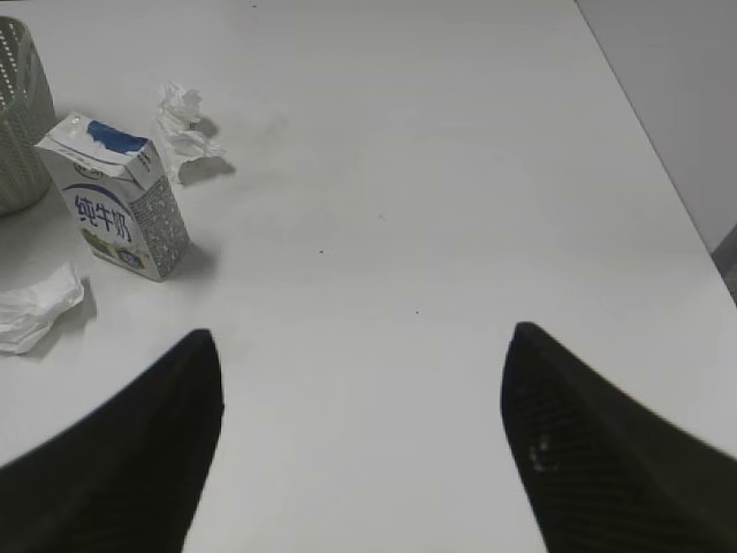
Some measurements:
The photo places point (510, 174) at a depth of 49 cm.
The additional distance from the camera to point (143, 92), beyond point (413, 429), is 23 cm.
From where the picture was taken, point (371, 360) is about 39 cm away.
The camera sees point (111, 43) at a depth of 65 cm.
The distance separating point (319, 158) and point (510, 174) is roughly 17 cm.
